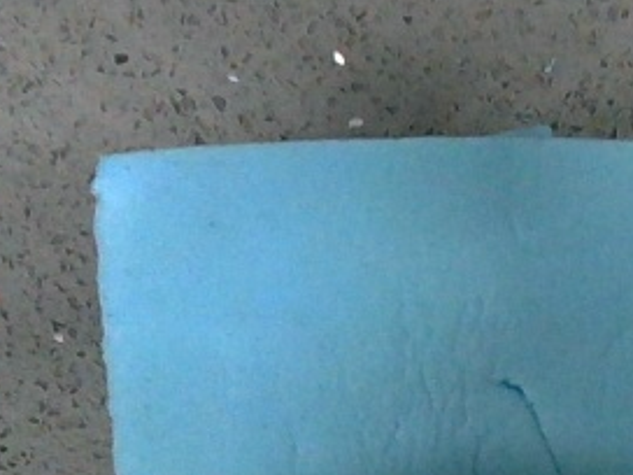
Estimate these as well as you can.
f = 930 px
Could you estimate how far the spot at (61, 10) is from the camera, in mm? 214 mm
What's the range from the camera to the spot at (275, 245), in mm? 67 mm
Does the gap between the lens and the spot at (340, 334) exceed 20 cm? no
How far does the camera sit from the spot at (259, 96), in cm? 21.2 cm
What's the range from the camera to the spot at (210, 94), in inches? 8.3 in
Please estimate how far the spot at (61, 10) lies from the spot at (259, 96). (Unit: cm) 4.8 cm
